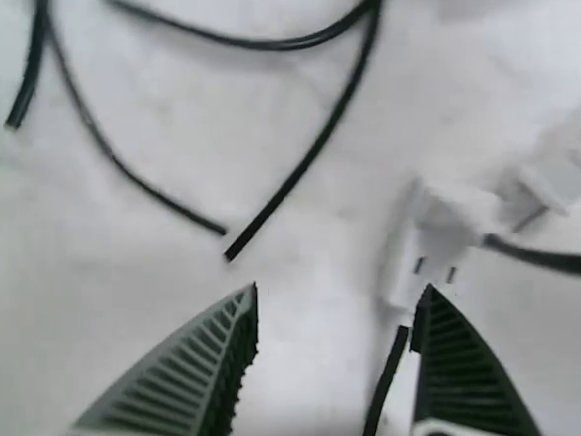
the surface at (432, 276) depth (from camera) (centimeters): 15.8
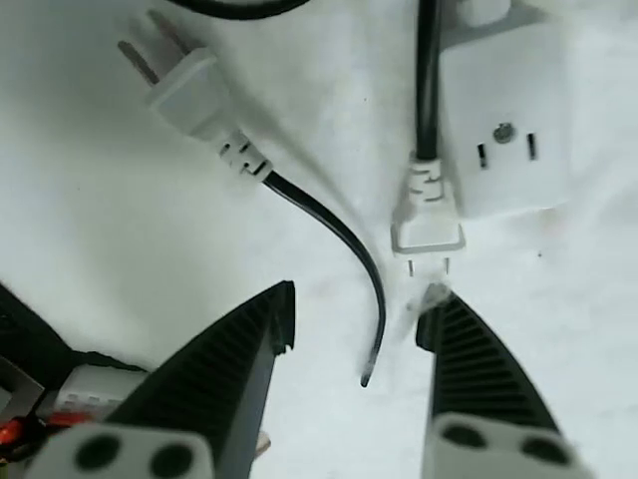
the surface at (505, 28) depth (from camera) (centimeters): 10.2
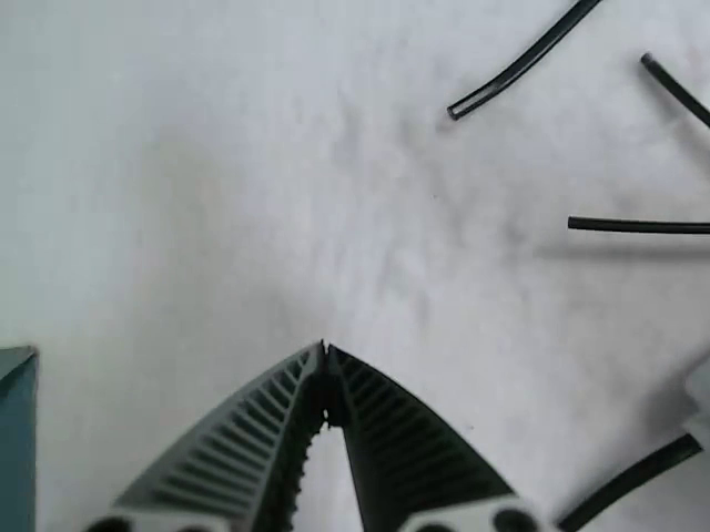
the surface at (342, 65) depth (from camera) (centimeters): 18.4
